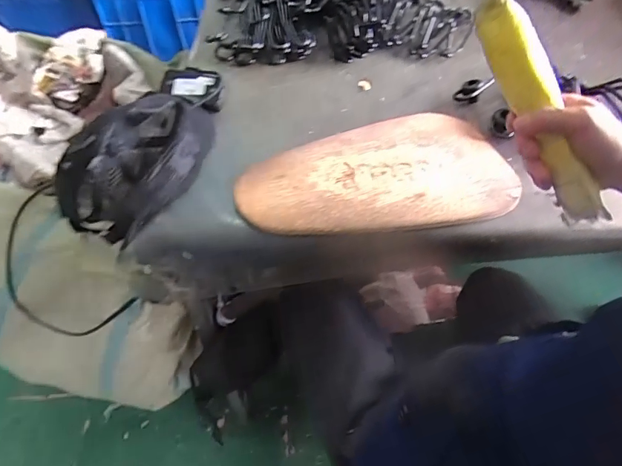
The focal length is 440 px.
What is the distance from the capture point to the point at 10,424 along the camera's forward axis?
3.644 ft

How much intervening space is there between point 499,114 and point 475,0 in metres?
0.53

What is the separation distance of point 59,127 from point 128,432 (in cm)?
73.6

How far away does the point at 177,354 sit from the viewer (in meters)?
0.82

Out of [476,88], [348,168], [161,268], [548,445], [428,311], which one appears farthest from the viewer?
[428,311]

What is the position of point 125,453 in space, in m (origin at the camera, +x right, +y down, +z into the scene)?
(-0.447, 0.531, 1.058)

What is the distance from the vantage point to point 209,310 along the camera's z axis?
2.317 ft

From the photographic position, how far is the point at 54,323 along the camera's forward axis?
2.290 ft

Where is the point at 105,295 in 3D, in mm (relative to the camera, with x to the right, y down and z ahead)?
(-336, 102, 715)

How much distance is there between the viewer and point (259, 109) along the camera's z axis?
0.71 meters

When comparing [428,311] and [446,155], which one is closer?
[446,155]

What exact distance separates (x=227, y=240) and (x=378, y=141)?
254 mm

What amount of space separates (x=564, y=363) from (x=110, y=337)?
0.64m

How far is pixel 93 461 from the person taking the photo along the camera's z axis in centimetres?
103.8

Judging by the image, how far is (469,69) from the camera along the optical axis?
0.76 meters

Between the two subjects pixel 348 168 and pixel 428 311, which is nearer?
pixel 348 168

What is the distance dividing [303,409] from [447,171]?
77.6 centimetres

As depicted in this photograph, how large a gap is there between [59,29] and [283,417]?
2.32 metres

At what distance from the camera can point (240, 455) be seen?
105.4 cm

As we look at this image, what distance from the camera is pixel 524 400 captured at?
36.9 cm

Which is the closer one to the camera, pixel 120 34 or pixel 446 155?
pixel 446 155

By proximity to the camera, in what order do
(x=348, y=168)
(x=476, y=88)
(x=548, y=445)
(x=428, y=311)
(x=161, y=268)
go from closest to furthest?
(x=548, y=445) → (x=161, y=268) → (x=348, y=168) → (x=476, y=88) → (x=428, y=311)

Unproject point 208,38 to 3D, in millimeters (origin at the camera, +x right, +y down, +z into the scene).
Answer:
(-178, -338, 763)
